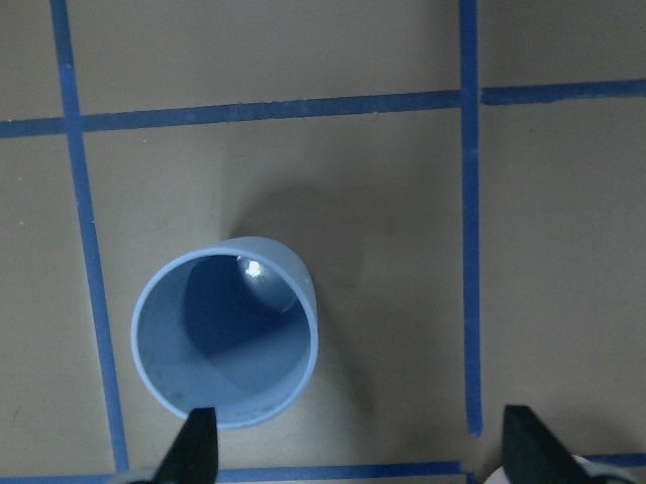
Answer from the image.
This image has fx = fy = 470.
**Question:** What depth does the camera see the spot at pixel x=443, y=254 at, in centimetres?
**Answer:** 28.8 centimetres

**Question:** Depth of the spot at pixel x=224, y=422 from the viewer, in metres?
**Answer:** 0.205 metres

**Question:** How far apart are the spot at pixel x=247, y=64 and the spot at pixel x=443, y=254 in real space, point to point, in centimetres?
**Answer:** 16.3 centimetres

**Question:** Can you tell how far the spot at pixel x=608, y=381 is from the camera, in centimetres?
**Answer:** 29.8 centimetres

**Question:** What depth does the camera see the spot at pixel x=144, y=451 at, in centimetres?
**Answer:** 31.7 centimetres

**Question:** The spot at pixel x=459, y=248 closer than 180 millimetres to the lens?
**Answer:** nope

